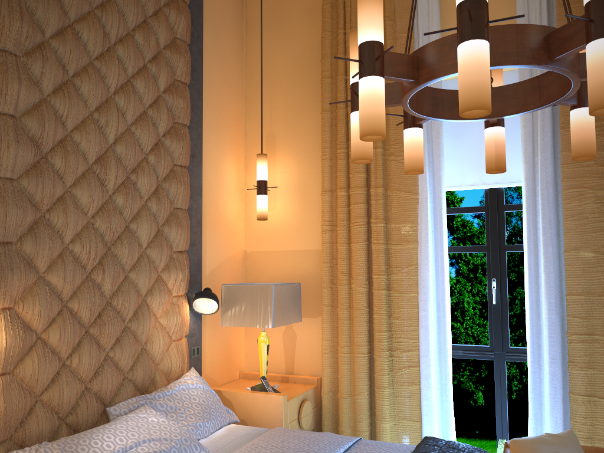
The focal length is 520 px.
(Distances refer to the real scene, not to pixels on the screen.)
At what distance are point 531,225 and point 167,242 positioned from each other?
2.41 m

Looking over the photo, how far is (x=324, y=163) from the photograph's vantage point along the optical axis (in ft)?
13.1

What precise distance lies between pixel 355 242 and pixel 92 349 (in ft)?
6.32

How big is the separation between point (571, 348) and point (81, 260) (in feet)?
9.80

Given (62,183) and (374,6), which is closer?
(374,6)

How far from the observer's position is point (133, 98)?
3119mm

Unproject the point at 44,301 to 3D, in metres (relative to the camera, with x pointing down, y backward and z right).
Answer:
(0.31, -2.50, -1.23)

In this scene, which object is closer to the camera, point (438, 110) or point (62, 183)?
point (438, 110)

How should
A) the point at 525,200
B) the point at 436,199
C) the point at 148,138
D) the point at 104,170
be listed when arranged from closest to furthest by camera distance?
1. the point at 104,170
2. the point at 148,138
3. the point at 525,200
4. the point at 436,199

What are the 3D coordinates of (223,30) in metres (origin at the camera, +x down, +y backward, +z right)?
(-1.69, -4.28, -0.64)

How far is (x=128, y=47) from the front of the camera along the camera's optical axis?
10.2 ft

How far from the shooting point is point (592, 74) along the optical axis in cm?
146

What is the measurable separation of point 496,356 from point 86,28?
3.44 meters

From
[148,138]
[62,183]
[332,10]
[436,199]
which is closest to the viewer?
[62,183]

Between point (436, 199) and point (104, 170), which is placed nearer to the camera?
point (104, 170)

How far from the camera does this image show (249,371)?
14.4 ft

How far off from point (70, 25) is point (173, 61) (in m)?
0.84

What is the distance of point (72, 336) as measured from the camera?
2.65 metres

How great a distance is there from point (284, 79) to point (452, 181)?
64.6 inches

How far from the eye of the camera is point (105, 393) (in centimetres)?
285

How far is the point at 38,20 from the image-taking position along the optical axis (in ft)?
8.40

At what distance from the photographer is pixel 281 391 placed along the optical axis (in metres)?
3.84

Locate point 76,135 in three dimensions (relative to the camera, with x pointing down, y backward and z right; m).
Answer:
(-0.53, -2.74, -1.18)
